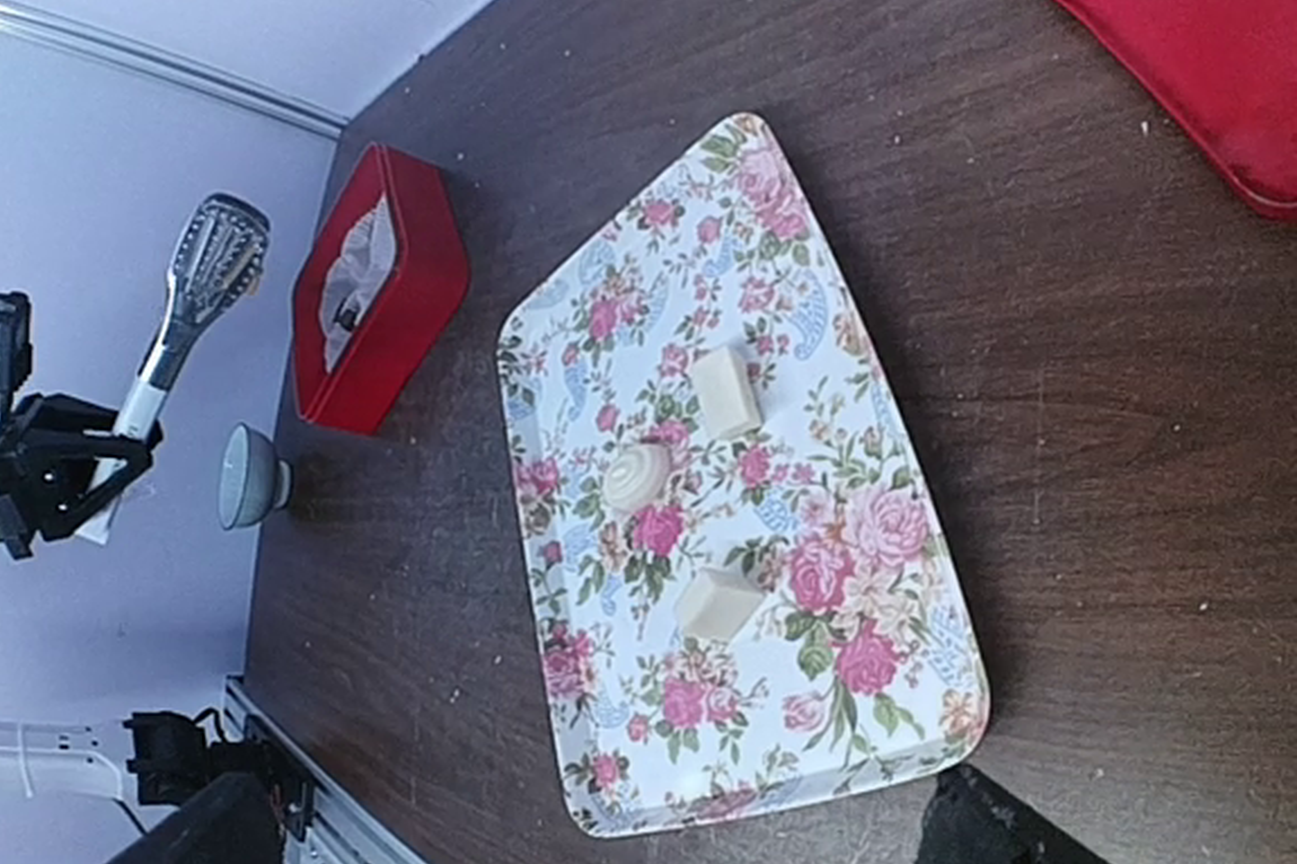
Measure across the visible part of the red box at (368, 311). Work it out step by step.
Real span ≈ 23.0 cm
Endpoints: (313, 422), (438, 171)
Span in pixels = √((438 - 313)² + (422 - 171)²) = 280 px
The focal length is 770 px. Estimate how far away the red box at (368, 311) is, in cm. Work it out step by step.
Depth = focal length × real span / span in pixels = 770 × 23.0 / 280 = 63.2 cm
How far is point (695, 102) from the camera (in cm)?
39.1
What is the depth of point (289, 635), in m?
0.69
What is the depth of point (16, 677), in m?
0.66
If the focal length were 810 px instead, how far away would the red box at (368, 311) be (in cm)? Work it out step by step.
Depth = focal length × real span / span in pixels = 810 × 23.0 / 280 = 66.5 cm
